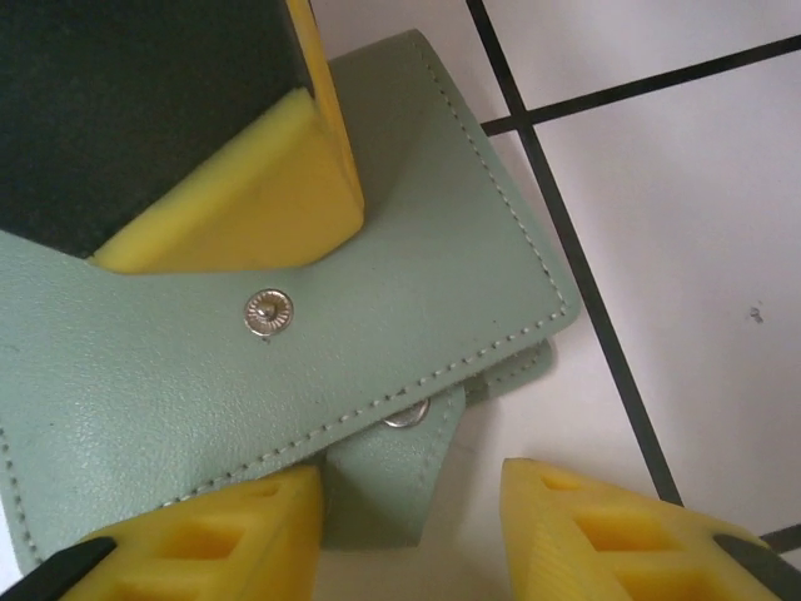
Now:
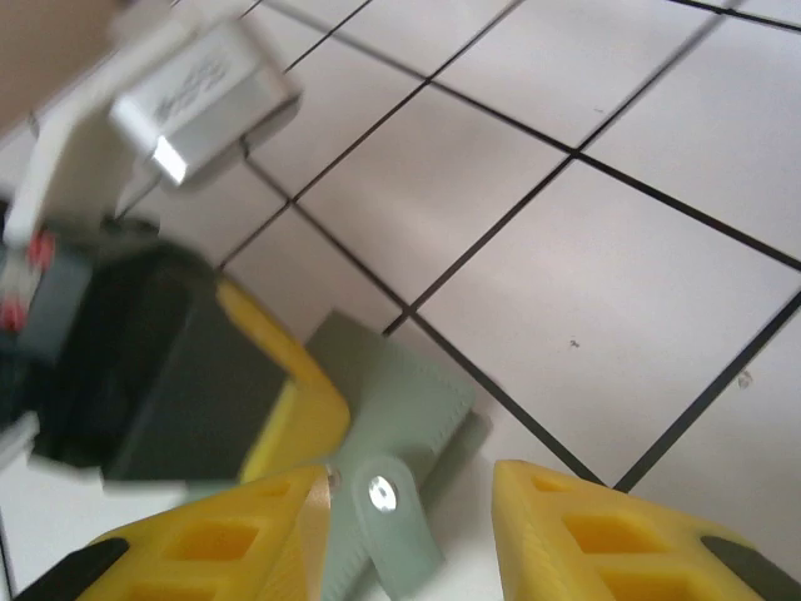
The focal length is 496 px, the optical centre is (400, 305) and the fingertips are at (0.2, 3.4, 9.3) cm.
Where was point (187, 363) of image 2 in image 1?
out of view
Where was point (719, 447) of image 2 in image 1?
out of view
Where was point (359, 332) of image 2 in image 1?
[436, 94]
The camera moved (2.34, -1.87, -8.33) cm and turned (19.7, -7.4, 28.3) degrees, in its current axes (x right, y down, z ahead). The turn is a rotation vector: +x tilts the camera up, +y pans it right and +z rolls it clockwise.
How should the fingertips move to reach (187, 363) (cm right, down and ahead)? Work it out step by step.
Same point in image 1: out of view, so can't triangulate
Estimated depth ≈ 12.8 cm
Right of the camera = (x − centre x) × depth / focal length = (187 − 400) × 12.8 / 496 = -5.5 cm
Down from the camera = (y − centre y) × depth / focal length = (363 − 305) × 12.8 / 496 = 1.5 cm
From the fingertips = (right, down, depth) − fingertips = (-5.5, 1.5, 12.8) − (0.2, 3.4, 9.3) = (-5.7, -1.9, 3.5) cm
Is that point where the fingertips would close? no
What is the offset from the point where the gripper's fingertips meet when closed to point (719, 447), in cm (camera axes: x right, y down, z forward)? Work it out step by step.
Same point in image 1: out of view, so can't triangulate
Estimated depth ≈ 14.7 cm
Right of the camera ≈ 9.6 cm
Down from the camera ≈ 4.3 cm
From the fingertips = (right, down, depth) − fingertips = (9.6, 4.3, 14.7) − (0.2, 3.4, 9.3) = (9.4, 0.9, 5.4) cm
Is that point where the fingertips would close? no
